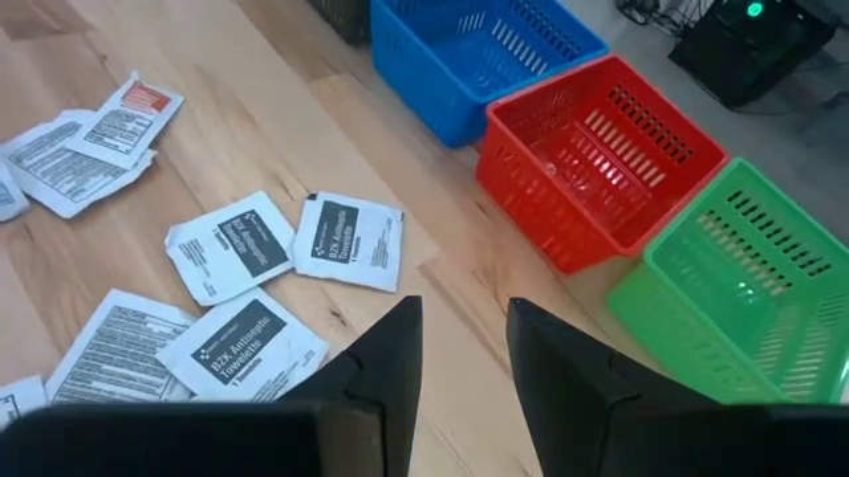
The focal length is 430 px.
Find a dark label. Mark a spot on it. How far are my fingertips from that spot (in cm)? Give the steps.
Where the fingertips would meet: at (466, 313), depth ≈ 10.9 cm
Dark label: at (240, 339), depth ≈ 19.1 cm
Forward = object depth - fingertip depth = 19.1 - 10.9 = 8.2 cm
Right of the fingertips ≈ -9.2 cm
Down from the fingertips ≈ 2.6 cm
Straight-line distance = √(forward² + right² + down²) = √(8.2² + (-9.2)² + 2.6²) = 12.6 cm
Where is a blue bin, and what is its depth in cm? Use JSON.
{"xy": [460, 51], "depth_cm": 35.4}
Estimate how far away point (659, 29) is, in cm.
257.3
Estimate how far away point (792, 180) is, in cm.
211.1
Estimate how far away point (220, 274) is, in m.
0.20
